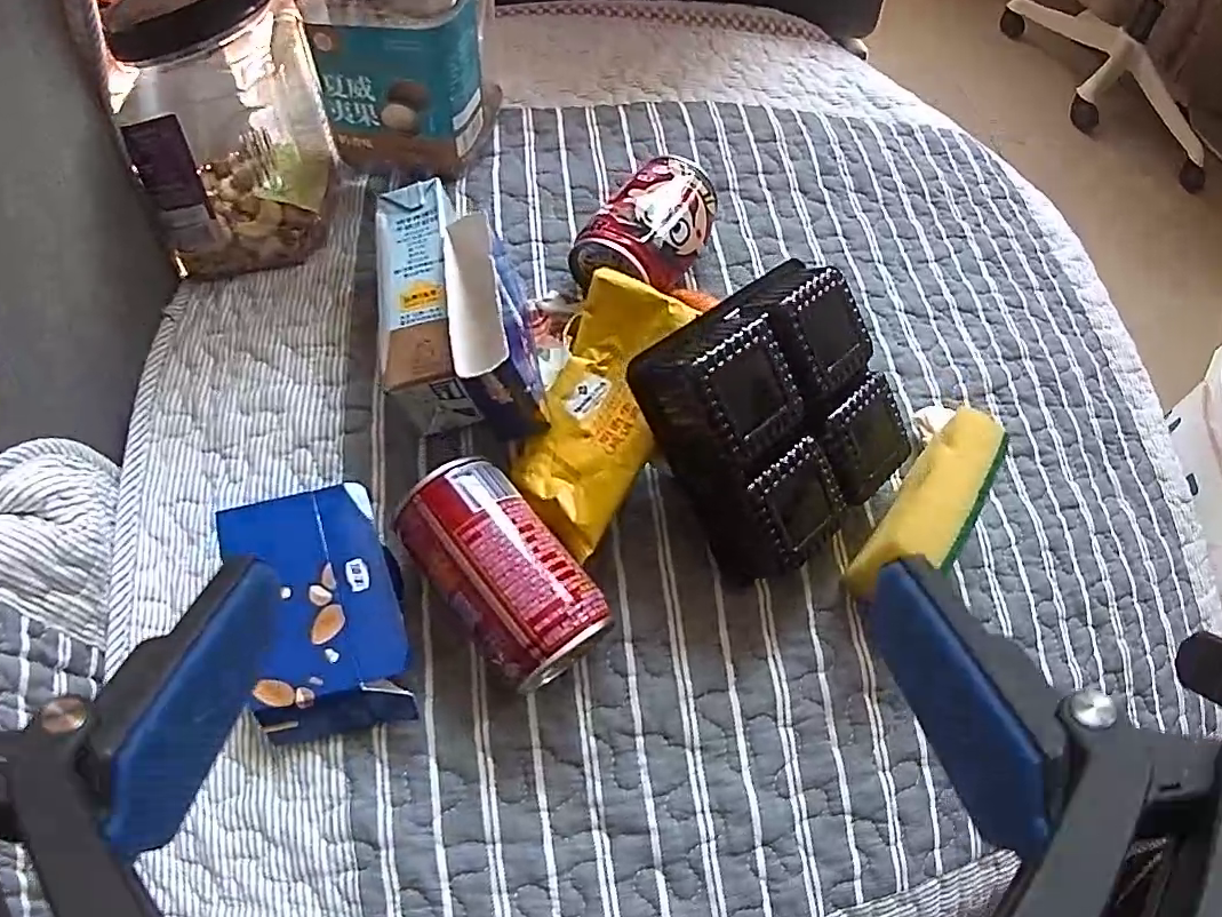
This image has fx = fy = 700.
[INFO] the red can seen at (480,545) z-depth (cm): 25
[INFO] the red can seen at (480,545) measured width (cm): 5
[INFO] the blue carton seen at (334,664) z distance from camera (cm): 25
